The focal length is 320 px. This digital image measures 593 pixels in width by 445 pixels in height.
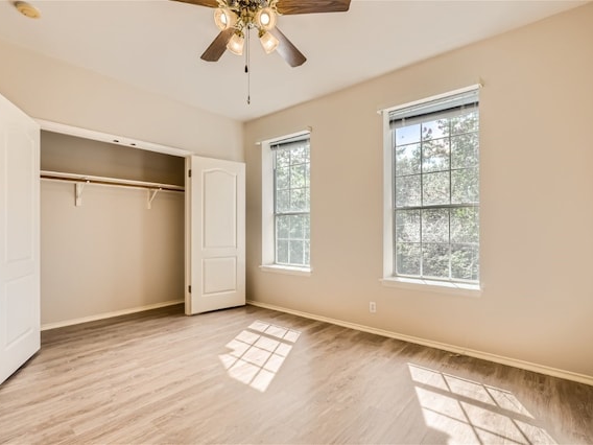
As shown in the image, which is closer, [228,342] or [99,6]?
[99,6]

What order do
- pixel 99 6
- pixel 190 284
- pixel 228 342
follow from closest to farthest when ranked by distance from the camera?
pixel 99 6 < pixel 228 342 < pixel 190 284

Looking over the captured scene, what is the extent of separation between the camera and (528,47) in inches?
102

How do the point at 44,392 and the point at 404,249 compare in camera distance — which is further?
the point at 404,249

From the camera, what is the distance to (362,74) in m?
3.47

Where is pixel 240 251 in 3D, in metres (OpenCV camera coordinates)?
(-0.82, 0.42, 4.73)

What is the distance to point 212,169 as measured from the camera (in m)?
4.49

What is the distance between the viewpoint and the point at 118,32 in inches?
112

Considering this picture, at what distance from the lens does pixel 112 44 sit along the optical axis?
3.01 meters

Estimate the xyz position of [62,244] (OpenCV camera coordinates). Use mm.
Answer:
(-2767, 265, 3813)

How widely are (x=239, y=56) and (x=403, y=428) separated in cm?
337

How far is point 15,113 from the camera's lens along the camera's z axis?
2623 millimetres

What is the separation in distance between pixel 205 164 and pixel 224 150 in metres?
0.58

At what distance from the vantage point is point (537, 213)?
2549 millimetres

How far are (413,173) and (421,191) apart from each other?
21 cm

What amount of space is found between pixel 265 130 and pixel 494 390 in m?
4.10

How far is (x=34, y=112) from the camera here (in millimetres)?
3189

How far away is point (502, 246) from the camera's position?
2712 mm

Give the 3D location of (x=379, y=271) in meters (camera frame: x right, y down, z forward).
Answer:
(0.92, 0.53, 3.49)

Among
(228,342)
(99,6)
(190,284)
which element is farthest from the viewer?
(190,284)

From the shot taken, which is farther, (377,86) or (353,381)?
(377,86)

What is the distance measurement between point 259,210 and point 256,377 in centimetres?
276

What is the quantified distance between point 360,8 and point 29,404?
3.65m
